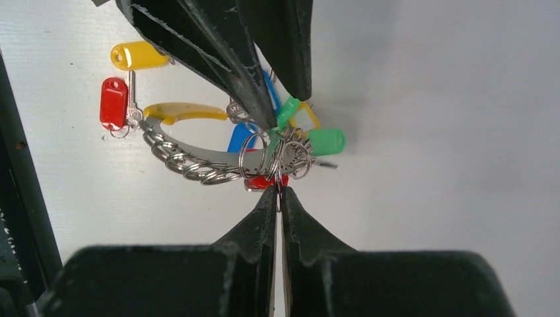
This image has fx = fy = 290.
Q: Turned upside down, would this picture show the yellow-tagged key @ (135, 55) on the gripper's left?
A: no
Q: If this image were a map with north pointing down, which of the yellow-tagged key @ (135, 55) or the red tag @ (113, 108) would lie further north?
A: the red tag
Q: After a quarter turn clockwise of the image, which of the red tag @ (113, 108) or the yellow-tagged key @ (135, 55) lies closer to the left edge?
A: the red tag
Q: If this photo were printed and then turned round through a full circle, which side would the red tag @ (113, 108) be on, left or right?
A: left
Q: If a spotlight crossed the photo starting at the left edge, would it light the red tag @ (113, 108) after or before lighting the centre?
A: before
